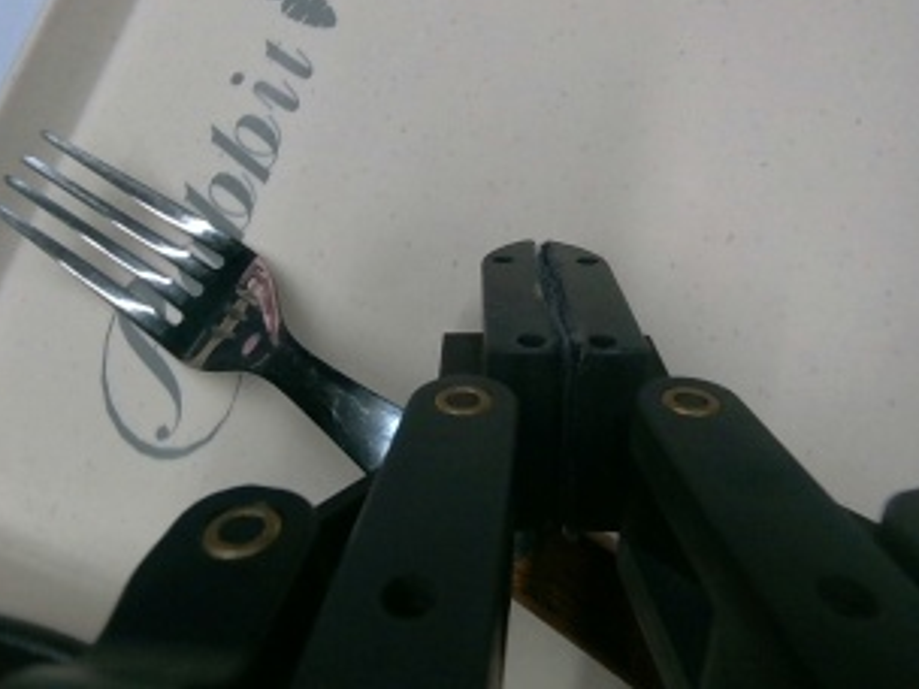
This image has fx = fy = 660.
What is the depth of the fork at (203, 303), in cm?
12.0
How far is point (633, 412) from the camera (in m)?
0.078
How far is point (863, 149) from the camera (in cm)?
10.7
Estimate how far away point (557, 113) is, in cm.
11.9
